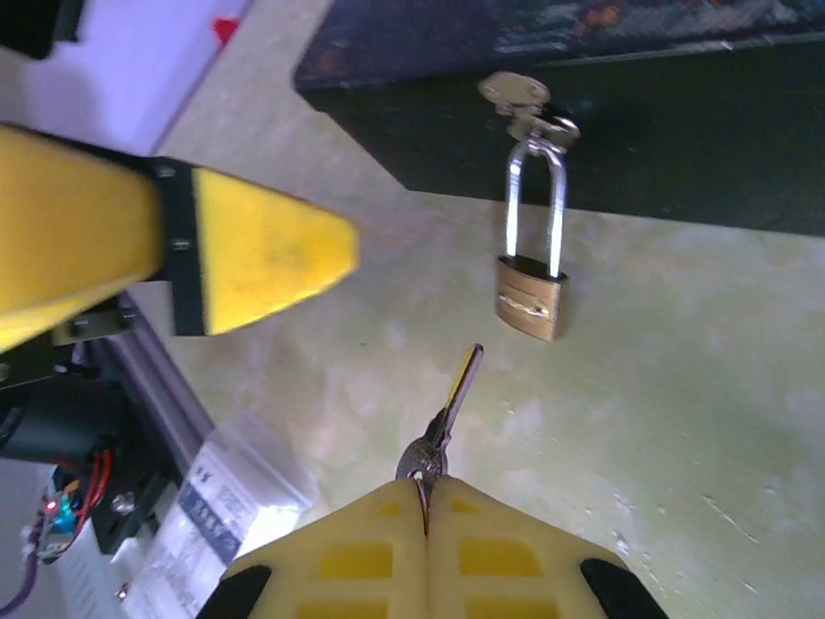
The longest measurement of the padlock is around 7.4cm.
